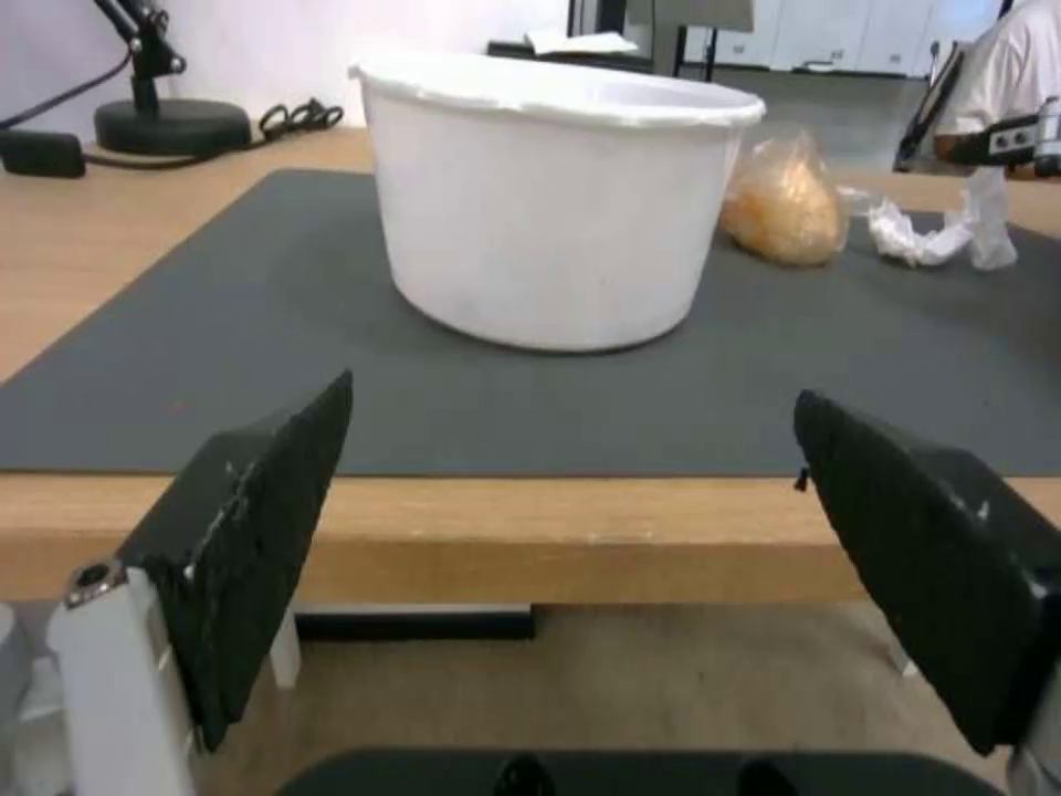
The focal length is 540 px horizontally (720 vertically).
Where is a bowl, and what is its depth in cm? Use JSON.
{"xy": [553, 211], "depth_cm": 23.4}
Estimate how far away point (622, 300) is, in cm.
26.4
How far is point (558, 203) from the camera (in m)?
0.23
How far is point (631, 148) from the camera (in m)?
0.23
